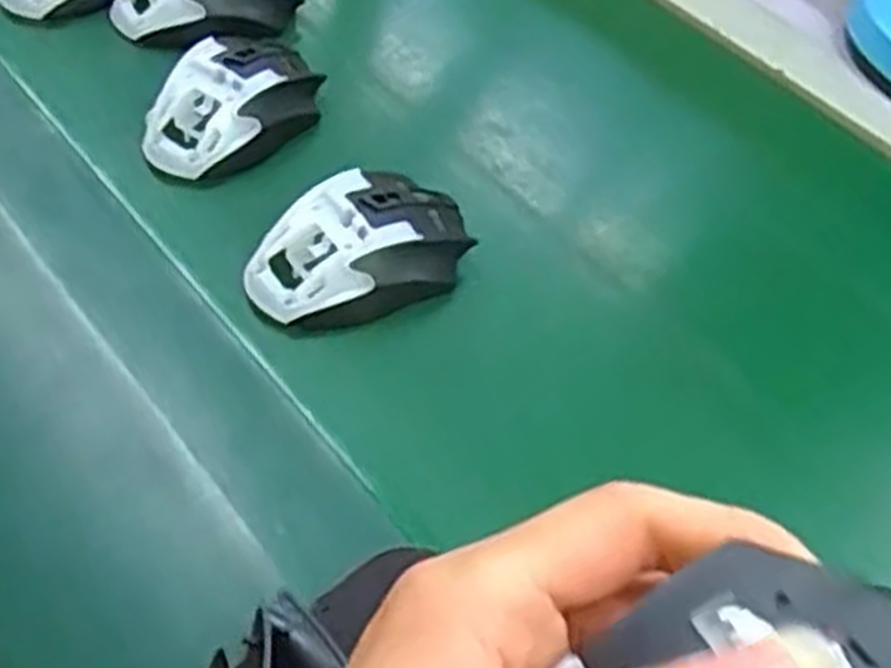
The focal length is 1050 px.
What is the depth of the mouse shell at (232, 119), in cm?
57.2
